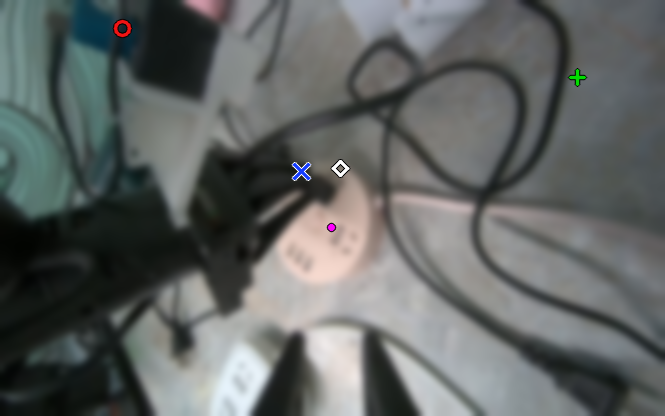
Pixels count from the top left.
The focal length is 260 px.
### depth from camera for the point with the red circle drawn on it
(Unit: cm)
approximately 8.8 centimeters

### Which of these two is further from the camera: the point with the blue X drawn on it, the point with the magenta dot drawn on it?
the point with the magenta dot drawn on it

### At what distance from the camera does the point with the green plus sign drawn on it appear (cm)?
approximately 18.6 centimeters

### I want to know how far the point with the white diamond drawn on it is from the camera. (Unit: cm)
approximately 23.9 centimeters

